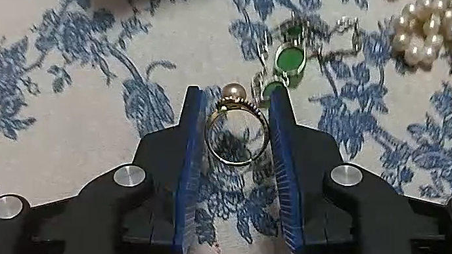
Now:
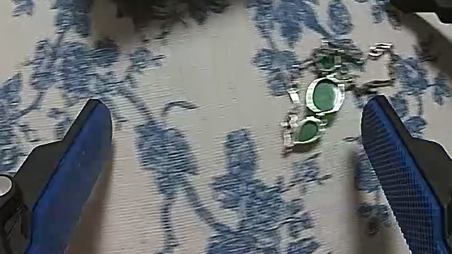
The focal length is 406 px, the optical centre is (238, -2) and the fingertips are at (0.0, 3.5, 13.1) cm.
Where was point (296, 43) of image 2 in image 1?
[268, 16]
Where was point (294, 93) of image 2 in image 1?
[263, 58]
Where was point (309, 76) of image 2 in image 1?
[278, 44]
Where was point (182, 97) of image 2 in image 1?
[165, 58]
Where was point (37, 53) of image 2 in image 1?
[43, 21]
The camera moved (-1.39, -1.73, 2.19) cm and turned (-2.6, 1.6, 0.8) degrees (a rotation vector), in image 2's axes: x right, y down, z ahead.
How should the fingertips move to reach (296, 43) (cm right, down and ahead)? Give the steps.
Match in image 1: (268, 16)
Lens distortion: small
Corrected for the turn = (268, 16) rotated by (2.6, -1.6, -0.8) degrees = (257, -3)
Disparity in y = -3 - 43 = -46 px
Pixels from centre = -3 - (-2) = -1 px
Depth = (focal length * move down - pixels from centre * move ahead) / disparity = (406 * (-1.73) - (-1) * 2.19) / (-46) = (-702.38 - (-2.19)) / (-46) = -700.19 / (-46) = 15.2 cm
Right of the camera = (x - centre x) * depth / focal length = (296 - 238) * 15.2 / 406 = 2.2 cm
Down from the camera = (y - centre y) * depth / focal length = (43 - (-2)) * 15.2 / 406 = 1.7 cm
Offset = (right, down, depth) - fingertips = (2.2, 1.7, 15.2) - (0.0, 3.5, 13.1) = (2.2, -1.8, 2.1) cm
Is that point where the fingertips would close? no
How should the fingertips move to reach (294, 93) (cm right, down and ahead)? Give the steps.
Match in image 1: (263, 58)
Lens distortion: small
Corrected for the turn = (263, 58) rotated by (2.6, -1.6, -0.8) degrees = (252, 39)
Disparity in y = 39 - 93 = -54 px
Pixels from centre = 39 - (-2) = 41 px
Depth = (focal length * move down - pixels from centre * move ahead) / disparity = (406 * (-1.73) - 41 * 2.19) / (-54) = (-702.38 - 89.79) / (-54) = -792.17 / (-54) = 14.7 cm
Right of the camera = (x - centre x) * depth / focal length = (294 - 238) * 14.7 / 406 = 2.0 cm
Down from the camera = (y - centre y) * depth / focal length = (93 - (-2)) * 14.7 / 406 = 3.4 cm
Offset = (right, down, depth) - fingertips = (2.0, 3.4, 14.7) - (0.0, 3.5, 13.1) = (2.0, -0.1, 1.6) cm
Is that point where the fingertips would close? no
